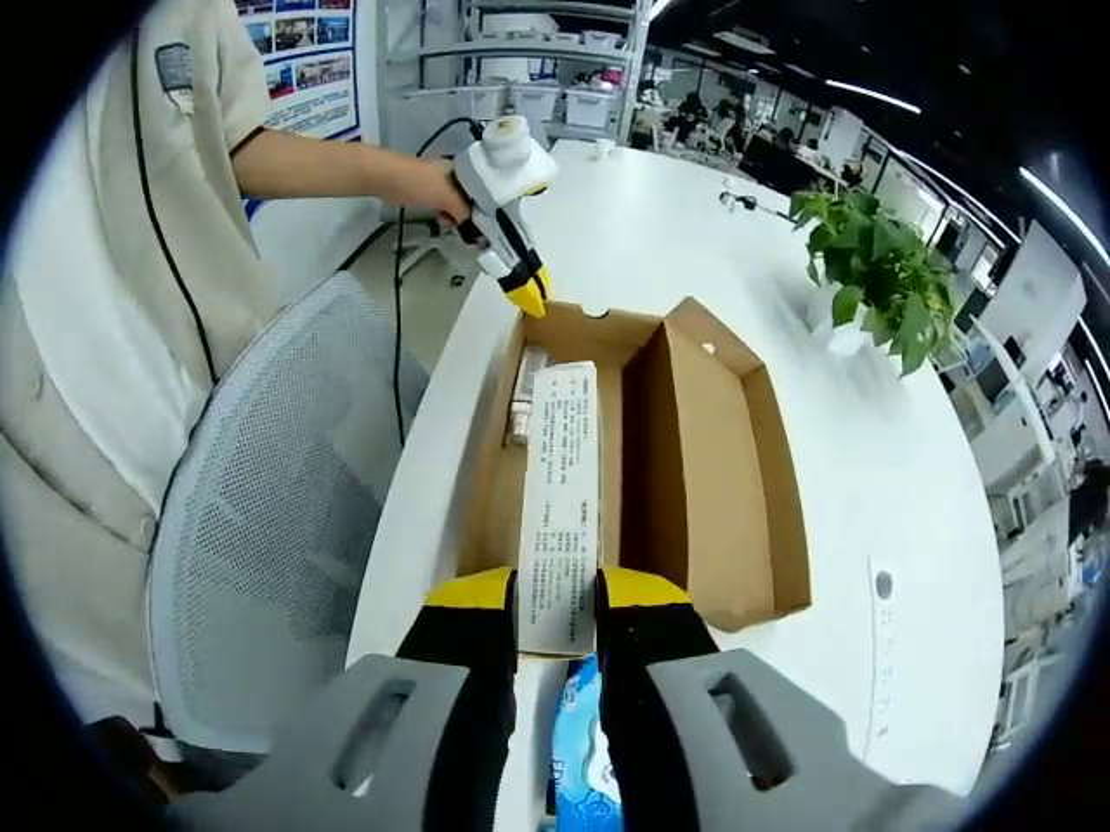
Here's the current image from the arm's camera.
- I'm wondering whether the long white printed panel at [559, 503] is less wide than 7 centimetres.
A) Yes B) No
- A) Yes
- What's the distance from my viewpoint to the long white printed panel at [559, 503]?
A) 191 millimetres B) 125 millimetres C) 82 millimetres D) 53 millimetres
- B) 125 millimetres
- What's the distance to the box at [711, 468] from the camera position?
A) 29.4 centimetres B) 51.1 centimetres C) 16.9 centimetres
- A) 29.4 centimetres
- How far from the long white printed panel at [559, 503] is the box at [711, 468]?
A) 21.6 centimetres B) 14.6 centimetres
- A) 21.6 centimetres
